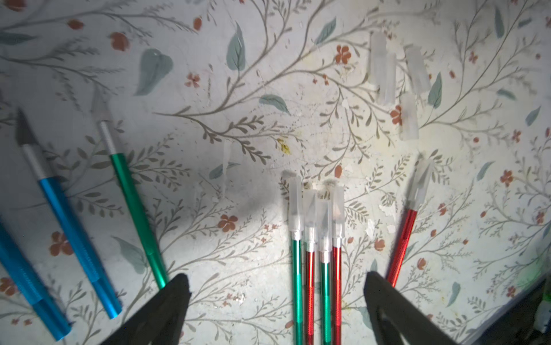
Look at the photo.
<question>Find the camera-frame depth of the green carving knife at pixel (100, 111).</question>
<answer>Depth: 5.0 inches.</answer>
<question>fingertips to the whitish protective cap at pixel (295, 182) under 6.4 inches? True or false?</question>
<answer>True.</answer>
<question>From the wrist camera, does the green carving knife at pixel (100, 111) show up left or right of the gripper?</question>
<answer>It's left for the green carving knife at pixel (100, 111).</answer>
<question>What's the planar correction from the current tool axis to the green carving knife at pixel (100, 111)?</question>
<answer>In the gripper's frame, pointing the fingers straight at the green carving knife at pixel (100, 111) calls for a shift of 4.5 inches to the left and 2.5 inches up.</answer>
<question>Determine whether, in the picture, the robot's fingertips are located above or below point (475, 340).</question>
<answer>In the picture, the robot's fingertips are above point (475, 340).</answer>
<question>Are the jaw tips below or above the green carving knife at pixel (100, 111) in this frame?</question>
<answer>In the frame, the jaw tips are below the green carving knife at pixel (100, 111).</answer>
